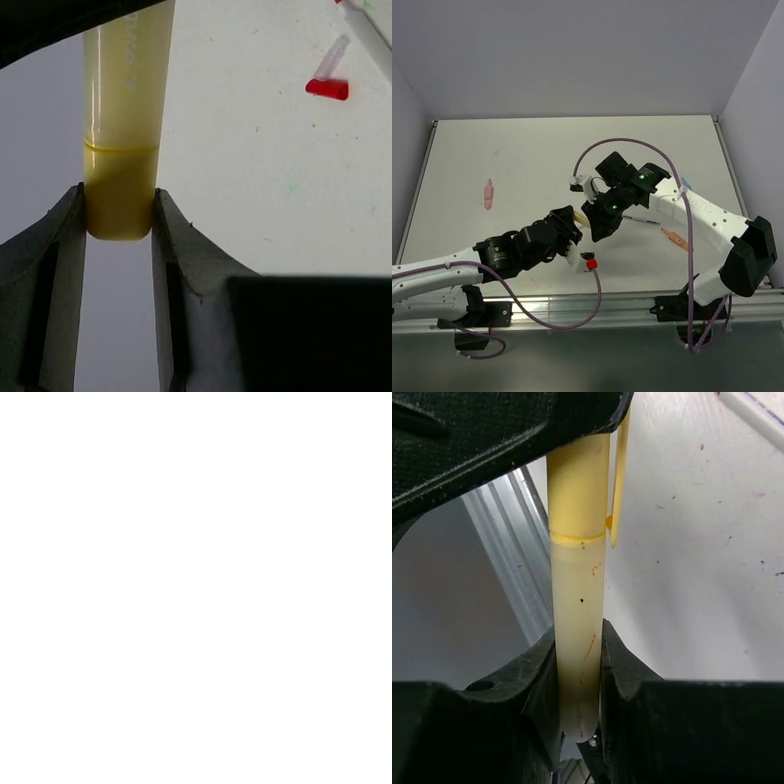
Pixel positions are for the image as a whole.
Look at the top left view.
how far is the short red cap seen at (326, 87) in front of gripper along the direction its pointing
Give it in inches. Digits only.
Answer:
5.5
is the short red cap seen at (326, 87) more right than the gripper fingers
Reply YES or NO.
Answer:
YES
